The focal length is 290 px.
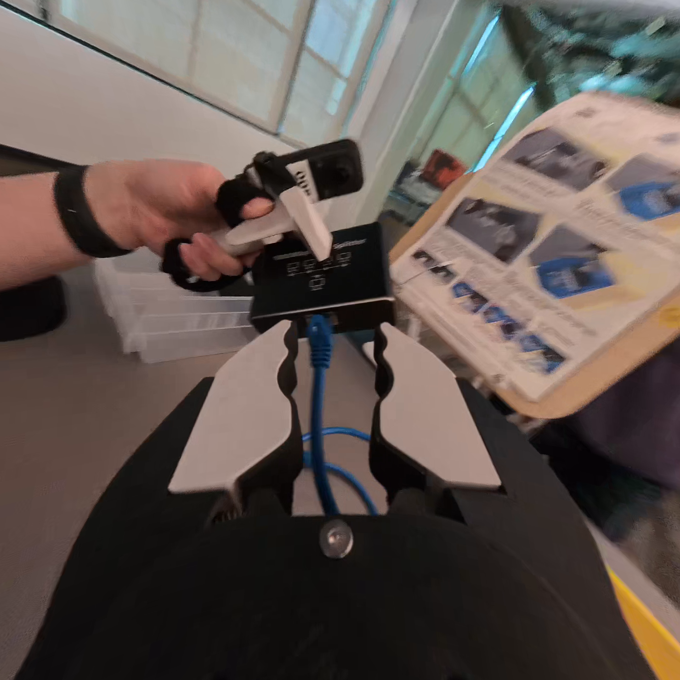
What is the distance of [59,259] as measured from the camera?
22.5cm

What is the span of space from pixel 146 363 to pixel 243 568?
1.112 feet

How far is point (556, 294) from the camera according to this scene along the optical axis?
0.36 m

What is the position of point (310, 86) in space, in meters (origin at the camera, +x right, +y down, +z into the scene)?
(-0.277, -2.344, 2.639)

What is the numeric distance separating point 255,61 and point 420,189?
6.507 ft

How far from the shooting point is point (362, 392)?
0.45 m

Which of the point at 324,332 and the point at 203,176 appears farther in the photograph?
the point at 203,176

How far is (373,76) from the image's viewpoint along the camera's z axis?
281.6 cm

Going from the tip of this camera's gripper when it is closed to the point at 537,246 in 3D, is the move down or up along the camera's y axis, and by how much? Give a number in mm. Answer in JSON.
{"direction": "up", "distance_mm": 118}

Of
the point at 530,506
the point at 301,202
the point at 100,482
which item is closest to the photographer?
the point at 530,506

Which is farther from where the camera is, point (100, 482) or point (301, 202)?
point (100, 482)

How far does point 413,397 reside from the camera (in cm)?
8.6

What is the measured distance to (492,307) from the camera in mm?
393

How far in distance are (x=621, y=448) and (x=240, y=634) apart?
728 millimetres

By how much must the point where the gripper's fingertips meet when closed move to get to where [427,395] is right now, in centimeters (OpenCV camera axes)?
(2.8, 2.3, -5.9)

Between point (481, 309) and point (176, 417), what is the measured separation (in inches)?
16.03

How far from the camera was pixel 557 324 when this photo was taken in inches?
13.89

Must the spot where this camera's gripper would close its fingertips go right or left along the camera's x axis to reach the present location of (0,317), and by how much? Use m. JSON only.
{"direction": "left", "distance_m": 0.322}

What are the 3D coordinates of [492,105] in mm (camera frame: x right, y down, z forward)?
(2197, -3381, 4110)

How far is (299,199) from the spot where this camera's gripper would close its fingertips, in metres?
0.09

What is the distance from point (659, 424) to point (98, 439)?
2.613ft

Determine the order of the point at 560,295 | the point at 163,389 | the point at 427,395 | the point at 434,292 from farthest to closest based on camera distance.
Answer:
1. the point at 434,292
2. the point at 560,295
3. the point at 163,389
4. the point at 427,395

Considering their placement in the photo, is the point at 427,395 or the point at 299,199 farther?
the point at 299,199

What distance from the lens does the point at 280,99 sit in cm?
257.0

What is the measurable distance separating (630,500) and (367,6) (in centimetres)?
376.4

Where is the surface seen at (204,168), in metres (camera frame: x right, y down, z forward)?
(-0.095, -0.119, 0.199)

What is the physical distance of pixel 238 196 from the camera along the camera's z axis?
0.18m
